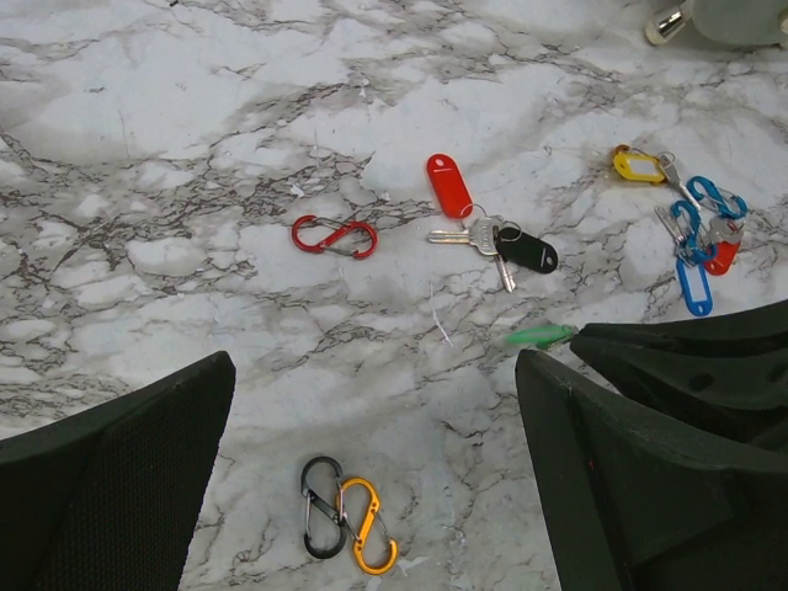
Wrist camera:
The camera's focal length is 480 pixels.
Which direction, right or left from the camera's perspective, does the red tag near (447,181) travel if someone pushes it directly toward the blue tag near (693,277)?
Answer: right
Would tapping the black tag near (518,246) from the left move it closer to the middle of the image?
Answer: no
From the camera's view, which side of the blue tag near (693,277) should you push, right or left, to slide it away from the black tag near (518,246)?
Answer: left
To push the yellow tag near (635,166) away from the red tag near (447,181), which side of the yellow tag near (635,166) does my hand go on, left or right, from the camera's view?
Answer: left
